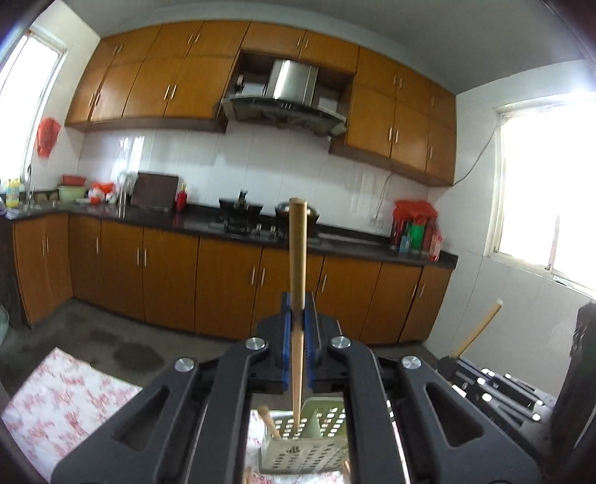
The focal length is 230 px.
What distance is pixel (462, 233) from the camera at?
Pixel (462, 233) sits about 156.6 centimetres away.
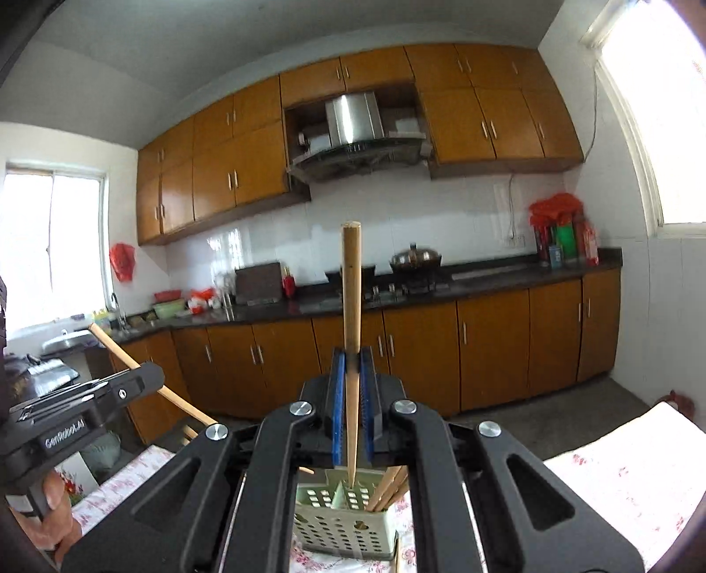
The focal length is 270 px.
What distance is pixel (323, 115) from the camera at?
Pixel (323, 115) sits about 173.1 centimetres away.
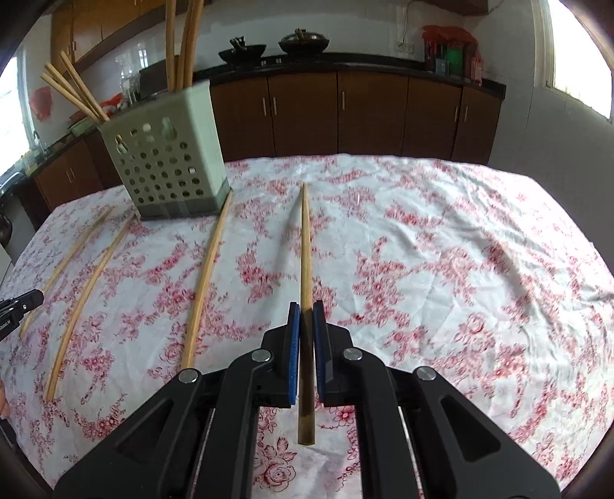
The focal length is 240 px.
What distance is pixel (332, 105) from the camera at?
Pixel (332, 105) sits about 114.4 centimetres away.
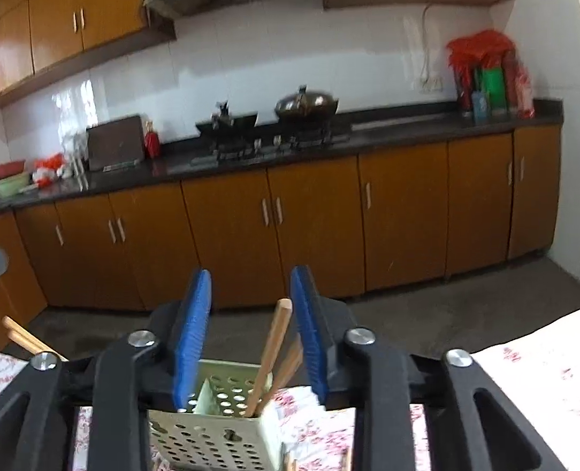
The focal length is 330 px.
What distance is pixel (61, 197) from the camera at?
Pixel (61, 197) sits about 139.6 centimetres away.
